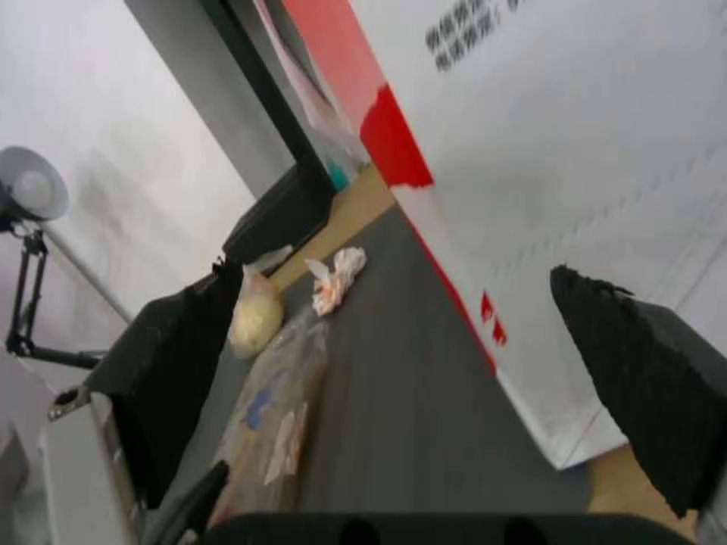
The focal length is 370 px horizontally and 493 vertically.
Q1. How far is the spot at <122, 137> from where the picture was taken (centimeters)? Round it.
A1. 86

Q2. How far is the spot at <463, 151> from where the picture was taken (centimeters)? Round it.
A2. 13

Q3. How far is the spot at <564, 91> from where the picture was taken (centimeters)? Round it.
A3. 12

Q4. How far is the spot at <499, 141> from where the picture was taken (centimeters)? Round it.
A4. 13

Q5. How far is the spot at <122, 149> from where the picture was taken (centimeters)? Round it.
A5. 87

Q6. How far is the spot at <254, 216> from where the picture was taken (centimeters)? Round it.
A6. 72

